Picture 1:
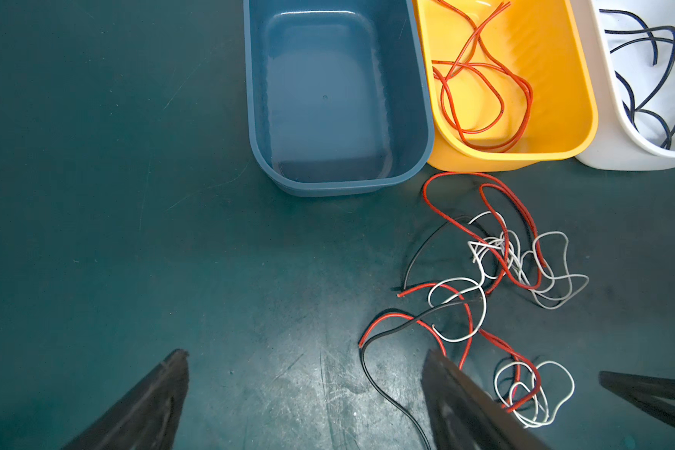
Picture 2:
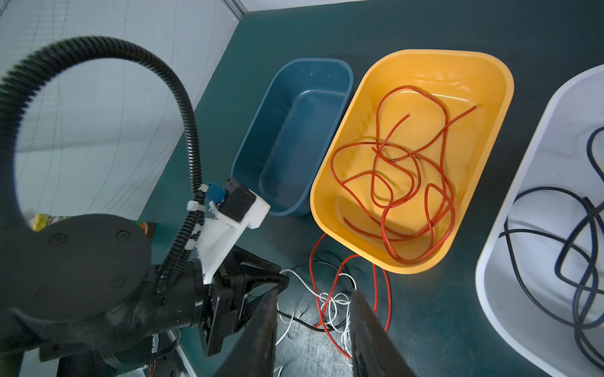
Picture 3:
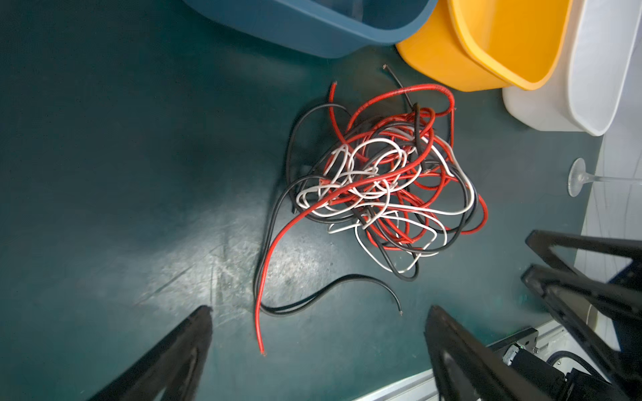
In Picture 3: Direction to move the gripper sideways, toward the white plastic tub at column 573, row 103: right.
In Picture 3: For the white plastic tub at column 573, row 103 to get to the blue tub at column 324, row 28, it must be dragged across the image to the left.
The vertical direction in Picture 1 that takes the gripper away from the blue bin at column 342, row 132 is down.
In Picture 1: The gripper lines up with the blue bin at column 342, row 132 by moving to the right.
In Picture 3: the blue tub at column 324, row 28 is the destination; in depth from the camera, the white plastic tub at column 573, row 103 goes closer
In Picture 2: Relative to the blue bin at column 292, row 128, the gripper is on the right.
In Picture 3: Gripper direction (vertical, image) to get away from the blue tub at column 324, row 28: down.
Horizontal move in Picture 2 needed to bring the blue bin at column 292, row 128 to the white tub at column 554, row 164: right.
